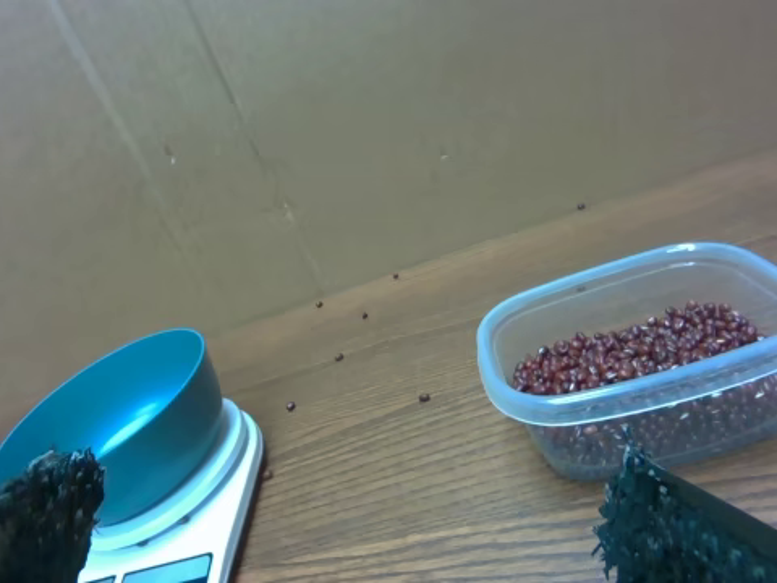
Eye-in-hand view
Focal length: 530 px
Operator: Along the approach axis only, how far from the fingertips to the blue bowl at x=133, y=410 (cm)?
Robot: 30.0 centimeters in the pointing direction.
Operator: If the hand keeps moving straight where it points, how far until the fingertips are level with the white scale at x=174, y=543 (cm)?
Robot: The white scale at x=174, y=543: 16.9 centimeters.
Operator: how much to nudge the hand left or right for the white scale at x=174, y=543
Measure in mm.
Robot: 122 millimeters left or so.
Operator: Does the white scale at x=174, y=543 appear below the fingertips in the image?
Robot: Yes.
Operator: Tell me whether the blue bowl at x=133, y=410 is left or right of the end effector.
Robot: Hmm, left.
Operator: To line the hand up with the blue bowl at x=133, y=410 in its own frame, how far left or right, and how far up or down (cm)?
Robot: Move 19.9 centimeters left and 21.6 centimeters down.
